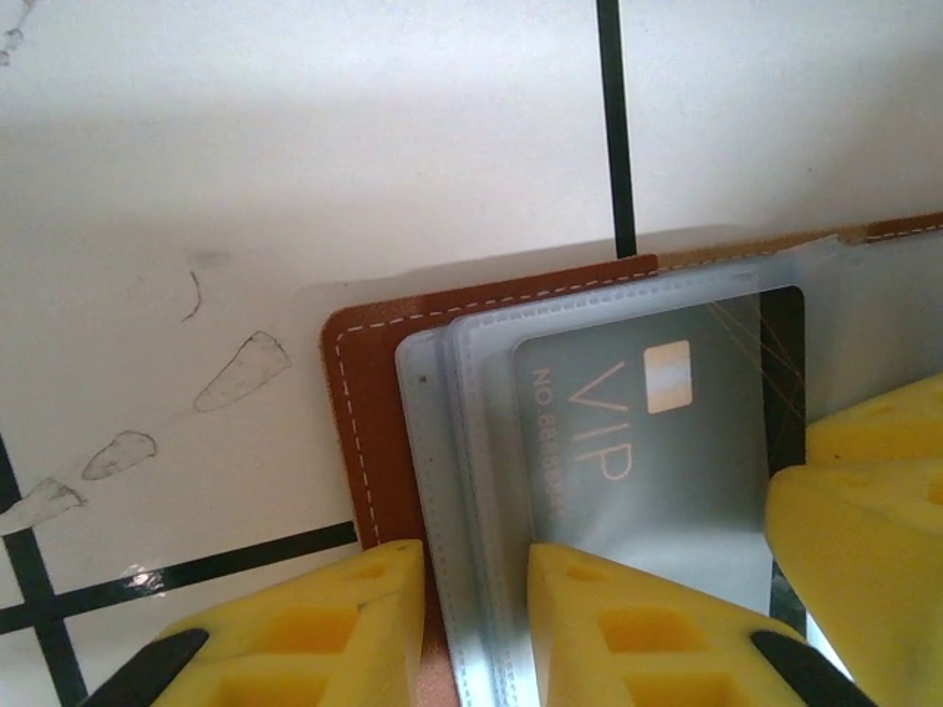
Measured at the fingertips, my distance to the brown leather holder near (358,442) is 2.9 cm.
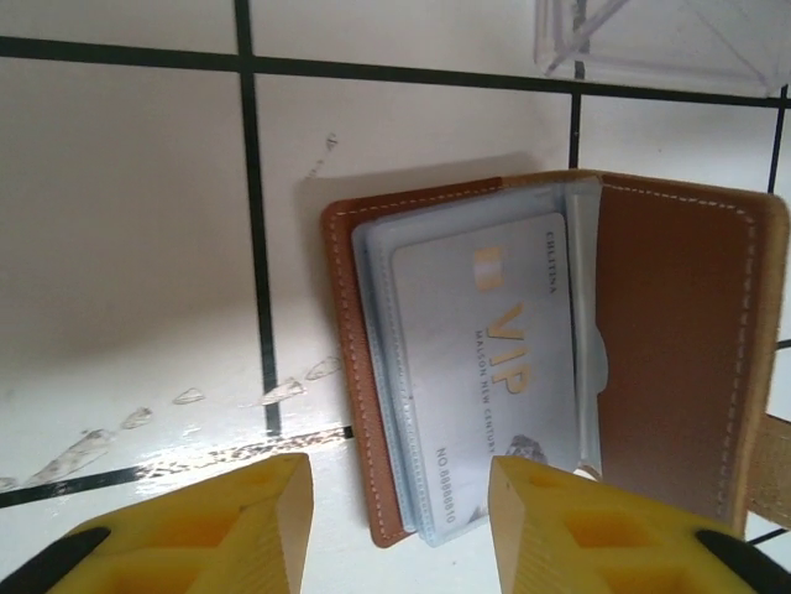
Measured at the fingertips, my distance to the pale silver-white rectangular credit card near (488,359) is 5.8 cm.
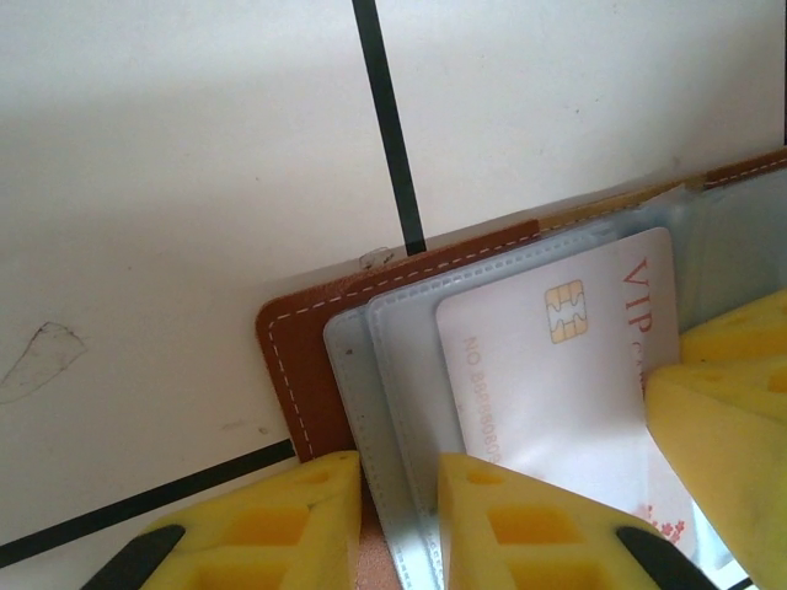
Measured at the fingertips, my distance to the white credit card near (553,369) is 3.7 cm.
